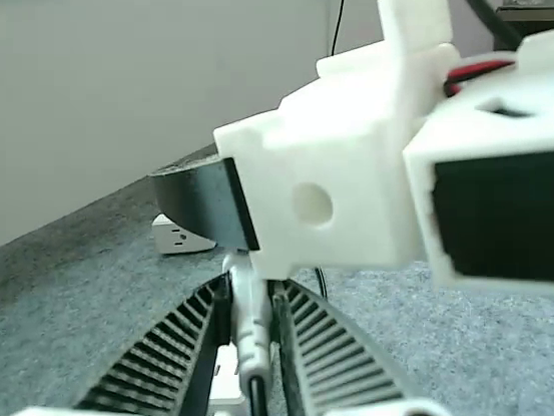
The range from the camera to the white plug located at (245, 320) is 116mm.
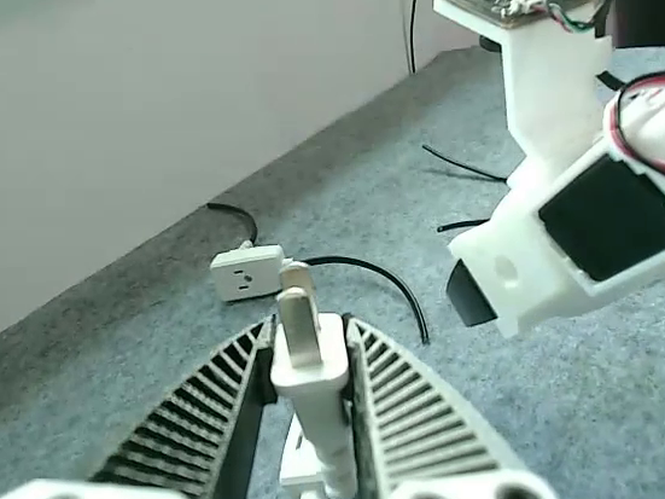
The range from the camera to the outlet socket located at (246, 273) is 372mm.
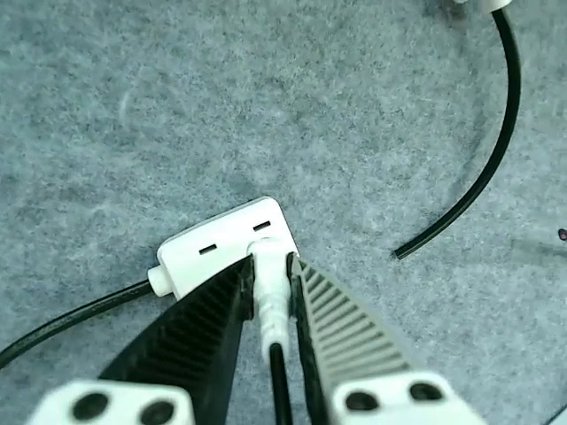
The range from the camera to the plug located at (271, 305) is 120mm.
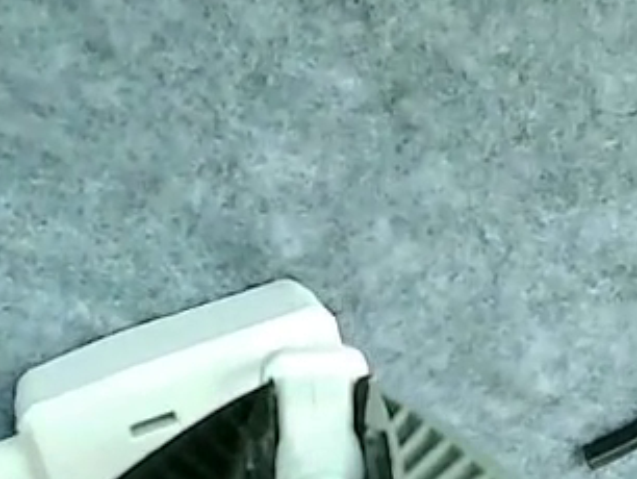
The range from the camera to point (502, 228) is 160mm.
